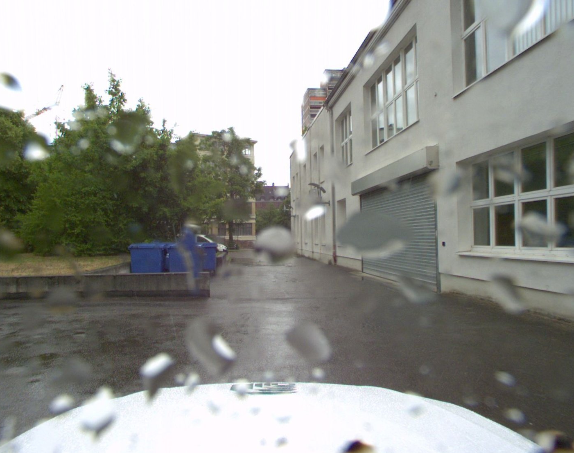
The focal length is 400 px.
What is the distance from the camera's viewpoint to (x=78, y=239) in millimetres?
16616

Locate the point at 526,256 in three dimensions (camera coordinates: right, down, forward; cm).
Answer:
(420, 53, 738)

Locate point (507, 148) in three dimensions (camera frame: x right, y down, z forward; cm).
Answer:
(438, -155, 838)

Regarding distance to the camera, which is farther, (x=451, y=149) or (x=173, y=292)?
(x=451, y=149)

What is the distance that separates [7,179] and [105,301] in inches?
1081

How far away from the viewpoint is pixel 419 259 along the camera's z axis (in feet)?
38.3

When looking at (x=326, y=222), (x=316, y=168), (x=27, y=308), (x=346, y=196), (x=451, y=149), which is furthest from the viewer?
(x=316, y=168)

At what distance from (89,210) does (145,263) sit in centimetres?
536

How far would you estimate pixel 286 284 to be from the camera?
1296 cm

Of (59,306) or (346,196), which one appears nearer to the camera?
(59,306)

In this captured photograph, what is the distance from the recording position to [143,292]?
9026mm

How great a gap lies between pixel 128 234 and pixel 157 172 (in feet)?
10.4

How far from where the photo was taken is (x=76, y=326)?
8.69 metres

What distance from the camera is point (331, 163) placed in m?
21.5

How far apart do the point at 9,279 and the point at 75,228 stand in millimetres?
8485

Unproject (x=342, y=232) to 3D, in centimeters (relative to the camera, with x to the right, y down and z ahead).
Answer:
(277, 30, 2089)

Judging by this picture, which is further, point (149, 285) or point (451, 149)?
point (451, 149)

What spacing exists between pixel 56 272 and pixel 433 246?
10.1m

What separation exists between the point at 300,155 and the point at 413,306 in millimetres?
24260

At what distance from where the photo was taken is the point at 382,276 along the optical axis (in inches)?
573

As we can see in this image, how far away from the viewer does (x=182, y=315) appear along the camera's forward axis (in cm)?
759

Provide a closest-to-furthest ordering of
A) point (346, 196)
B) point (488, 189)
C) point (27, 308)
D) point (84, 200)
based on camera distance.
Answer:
point (27, 308) → point (488, 189) → point (84, 200) → point (346, 196)

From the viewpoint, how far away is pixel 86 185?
1681 cm
